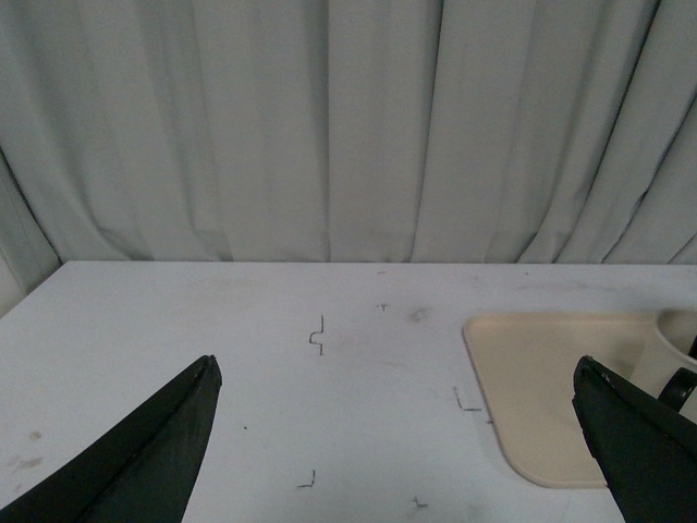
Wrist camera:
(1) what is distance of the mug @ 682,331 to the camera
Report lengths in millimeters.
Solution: Looks like 405 millimeters.
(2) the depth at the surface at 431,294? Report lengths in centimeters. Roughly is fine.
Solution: The surface at 431,294 sits about 58 centimeters away.
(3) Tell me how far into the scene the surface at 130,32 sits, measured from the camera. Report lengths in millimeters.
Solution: 443 millimeters, roughly.
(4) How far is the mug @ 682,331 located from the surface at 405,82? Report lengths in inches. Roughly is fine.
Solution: Straight line: 15 inches.
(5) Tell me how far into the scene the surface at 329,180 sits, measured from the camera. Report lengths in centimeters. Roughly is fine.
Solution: It's about 55 centimeters away.
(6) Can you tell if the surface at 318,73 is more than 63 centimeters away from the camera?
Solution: No
